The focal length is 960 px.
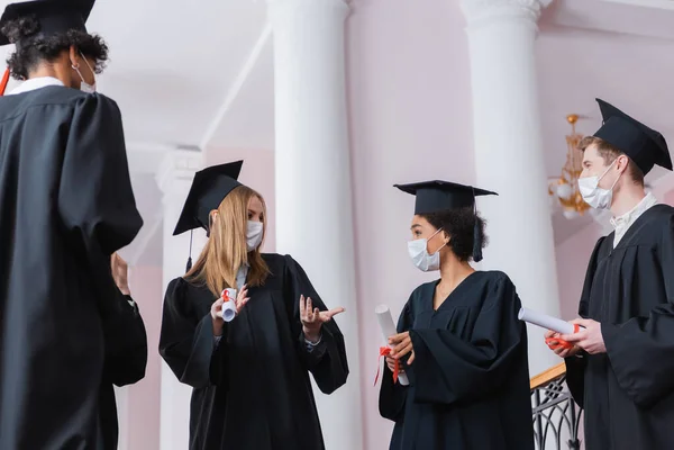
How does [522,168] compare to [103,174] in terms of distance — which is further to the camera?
[522,168]

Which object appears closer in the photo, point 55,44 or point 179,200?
point 55,44

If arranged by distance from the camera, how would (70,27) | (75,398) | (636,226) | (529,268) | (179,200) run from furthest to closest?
(179,200)
(529,268)
(636,226)
(70,27)
(75,398)

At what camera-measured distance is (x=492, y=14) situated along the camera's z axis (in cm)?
702

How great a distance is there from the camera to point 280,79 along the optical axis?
6641 millimetres

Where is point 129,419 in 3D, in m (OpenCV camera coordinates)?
(-2.77, 2.59, 12.89)

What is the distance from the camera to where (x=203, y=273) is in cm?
412

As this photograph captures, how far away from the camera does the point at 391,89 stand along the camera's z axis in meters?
6.86

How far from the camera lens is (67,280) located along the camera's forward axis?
267cm

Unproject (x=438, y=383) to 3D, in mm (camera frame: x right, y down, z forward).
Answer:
(414, 642, 3920)

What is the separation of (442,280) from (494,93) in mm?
2901

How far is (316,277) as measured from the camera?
609 cm

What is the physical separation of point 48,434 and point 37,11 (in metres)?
1.35

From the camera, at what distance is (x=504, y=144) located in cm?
675

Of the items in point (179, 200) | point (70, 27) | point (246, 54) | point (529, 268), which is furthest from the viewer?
point (179, 200)

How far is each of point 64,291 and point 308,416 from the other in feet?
5.14

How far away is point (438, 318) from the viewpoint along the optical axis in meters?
4.10

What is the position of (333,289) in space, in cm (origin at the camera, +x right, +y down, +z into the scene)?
(-2, 41, 609)

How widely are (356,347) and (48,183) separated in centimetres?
365

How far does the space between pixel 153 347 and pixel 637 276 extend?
1008 cm

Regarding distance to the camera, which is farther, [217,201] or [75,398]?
[217,201]

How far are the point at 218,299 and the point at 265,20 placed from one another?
14.3 feet

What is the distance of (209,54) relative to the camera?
823cm
